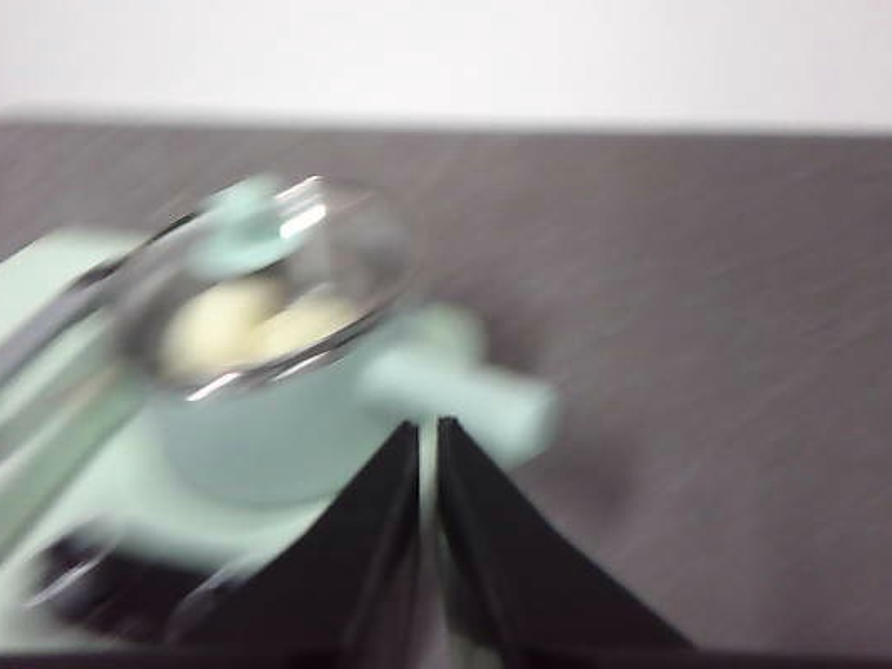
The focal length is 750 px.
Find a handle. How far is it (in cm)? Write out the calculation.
Location: (505, 408)
Edge pixels: (365, 376), (553, 431)
Apparent span = √((553 - 365)² + (431 - 376)²) = 196 px
True span ≈ 9.0 cm
Distance from the camera = focal length × true span / apparent span = 750 × 9.0 / 196 = 34.4 cm
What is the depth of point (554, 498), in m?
0.422
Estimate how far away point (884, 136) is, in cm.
69.6
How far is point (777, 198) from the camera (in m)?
0.638
